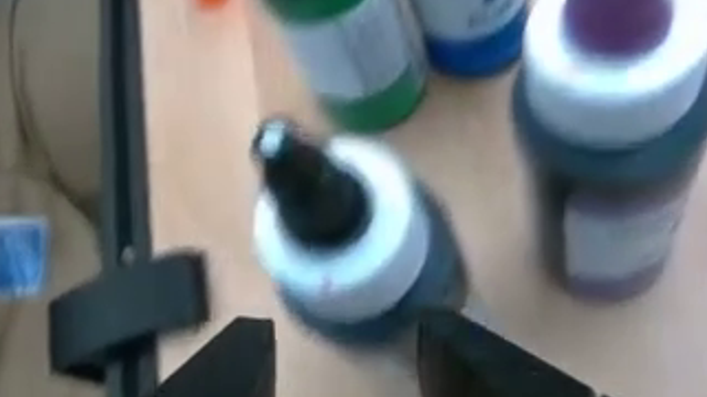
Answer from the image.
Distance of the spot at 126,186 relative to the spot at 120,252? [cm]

2.6 cm

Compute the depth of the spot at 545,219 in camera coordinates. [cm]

The spot at 545,219 sits about 16.0 cm away.

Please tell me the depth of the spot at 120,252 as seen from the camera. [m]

Approximately 0.241 m.

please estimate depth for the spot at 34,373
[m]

The depth is 0.470 m.

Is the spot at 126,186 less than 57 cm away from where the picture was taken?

Yep

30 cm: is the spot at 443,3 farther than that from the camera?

Nope

